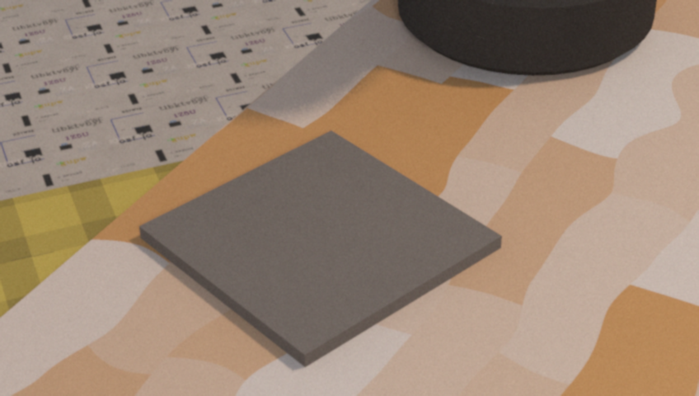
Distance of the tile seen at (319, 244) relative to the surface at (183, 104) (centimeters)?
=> About 164 cm
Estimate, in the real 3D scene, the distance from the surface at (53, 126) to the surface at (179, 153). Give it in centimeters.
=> About 20 cm
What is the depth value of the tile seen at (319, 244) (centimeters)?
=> About 44 cm
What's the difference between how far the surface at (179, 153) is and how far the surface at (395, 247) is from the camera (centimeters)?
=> About 152 cm
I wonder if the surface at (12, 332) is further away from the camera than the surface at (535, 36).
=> Nope
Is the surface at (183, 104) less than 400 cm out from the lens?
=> Yep
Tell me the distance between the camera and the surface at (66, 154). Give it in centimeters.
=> About 196 cm
